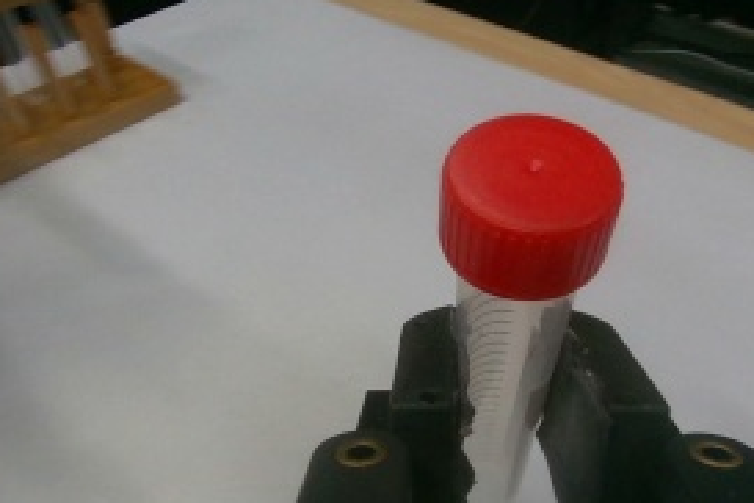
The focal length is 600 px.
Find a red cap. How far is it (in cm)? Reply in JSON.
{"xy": [531, 181], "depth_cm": 5.7}
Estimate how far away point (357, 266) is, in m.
0.32
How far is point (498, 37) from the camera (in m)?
0.55
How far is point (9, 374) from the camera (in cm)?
27.2
